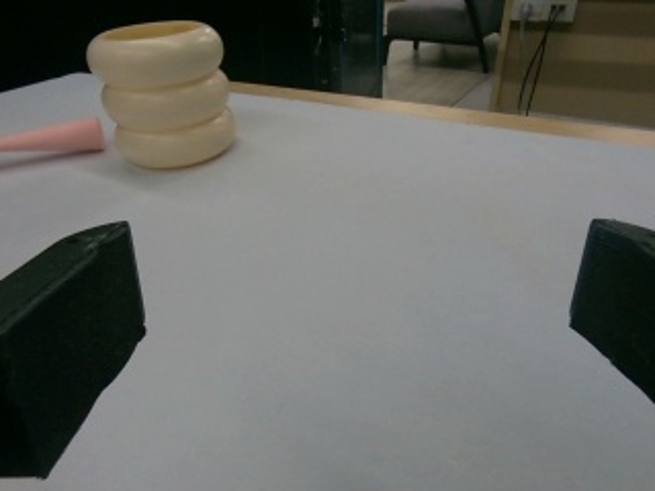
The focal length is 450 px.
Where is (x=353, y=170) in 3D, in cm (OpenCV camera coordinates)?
(2.0, -5.8, 34.6)

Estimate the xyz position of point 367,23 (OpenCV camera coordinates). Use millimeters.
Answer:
(165, -922, 1842)

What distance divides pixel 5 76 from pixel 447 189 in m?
0.89

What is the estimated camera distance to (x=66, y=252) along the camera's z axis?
73 mm

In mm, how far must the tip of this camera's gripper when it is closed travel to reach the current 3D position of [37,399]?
73

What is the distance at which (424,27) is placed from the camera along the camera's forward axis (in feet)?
10.42

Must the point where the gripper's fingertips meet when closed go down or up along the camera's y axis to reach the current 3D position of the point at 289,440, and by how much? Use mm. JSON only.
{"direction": "down", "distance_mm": 65}

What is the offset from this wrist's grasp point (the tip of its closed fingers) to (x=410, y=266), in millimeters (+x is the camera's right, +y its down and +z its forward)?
(37, 5, 132)

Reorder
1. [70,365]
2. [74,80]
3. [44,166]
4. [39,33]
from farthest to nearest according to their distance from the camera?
[39,33], [74,80], [44,166], [70,365]

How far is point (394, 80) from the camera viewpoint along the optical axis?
311.8 centimetres

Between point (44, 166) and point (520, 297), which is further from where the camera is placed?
point (44, 166)

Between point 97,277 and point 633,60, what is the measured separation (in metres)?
1.56

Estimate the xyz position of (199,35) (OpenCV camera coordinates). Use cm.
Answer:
(-9.6, -15.7, 33.0)

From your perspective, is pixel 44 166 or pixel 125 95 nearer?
pixel 125 95

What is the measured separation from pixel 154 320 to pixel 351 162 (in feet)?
0.66

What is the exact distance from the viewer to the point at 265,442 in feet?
0.53

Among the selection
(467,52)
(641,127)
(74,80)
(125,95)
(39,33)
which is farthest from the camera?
(467,52)

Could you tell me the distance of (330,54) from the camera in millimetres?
1634

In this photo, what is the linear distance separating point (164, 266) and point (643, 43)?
1.46 m

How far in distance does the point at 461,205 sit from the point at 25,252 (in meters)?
0.28

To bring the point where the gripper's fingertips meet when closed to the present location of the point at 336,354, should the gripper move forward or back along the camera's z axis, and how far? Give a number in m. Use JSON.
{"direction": "forward", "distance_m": 0.083}

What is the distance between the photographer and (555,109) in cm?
140.6

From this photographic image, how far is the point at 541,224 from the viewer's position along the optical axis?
26.9 cm

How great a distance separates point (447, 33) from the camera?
313.9cm

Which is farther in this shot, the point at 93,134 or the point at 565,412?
the point at 93,134

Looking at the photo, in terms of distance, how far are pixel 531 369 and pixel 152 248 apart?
0.22 metres

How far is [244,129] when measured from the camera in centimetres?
43.5
